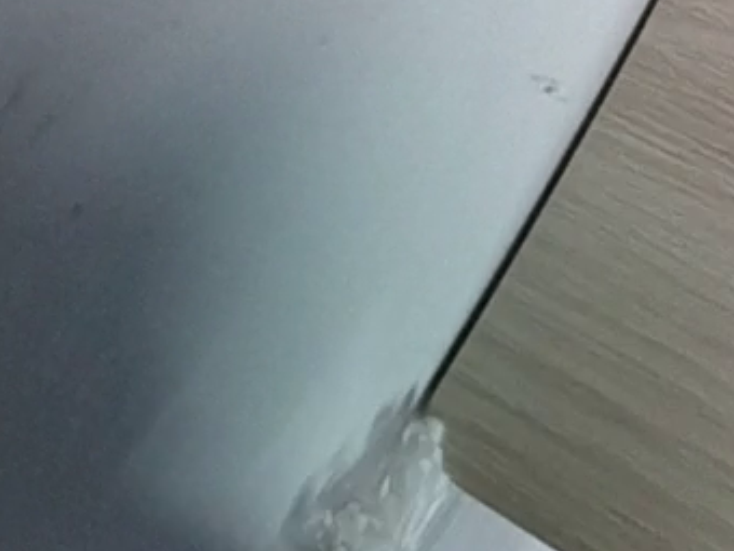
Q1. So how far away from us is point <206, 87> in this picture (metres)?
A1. 0.037

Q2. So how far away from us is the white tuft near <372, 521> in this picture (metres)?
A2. 0.082

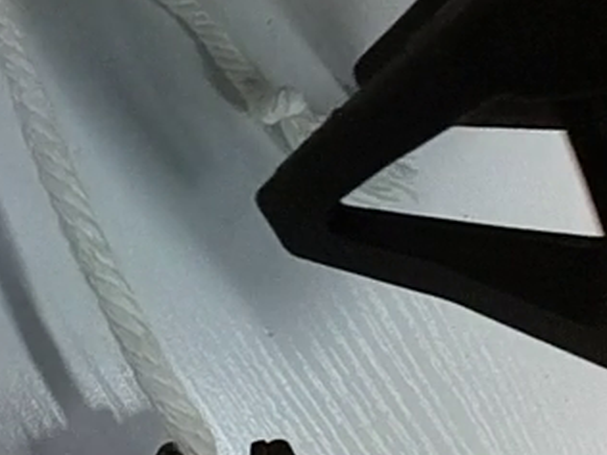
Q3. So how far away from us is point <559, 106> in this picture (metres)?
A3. 0.077

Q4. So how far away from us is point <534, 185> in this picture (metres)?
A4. 0.186

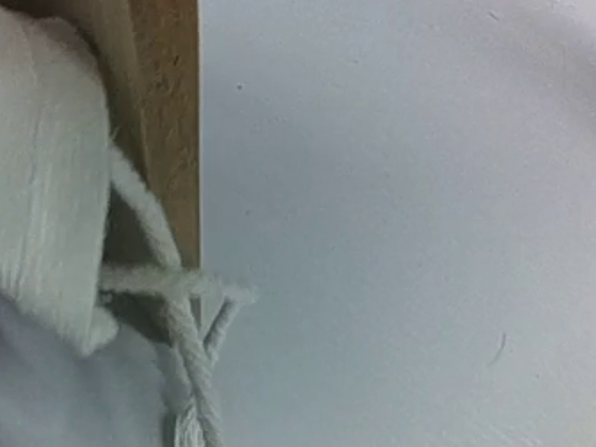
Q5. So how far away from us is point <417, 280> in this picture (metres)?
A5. 0.238

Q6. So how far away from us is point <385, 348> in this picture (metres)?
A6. 0.218

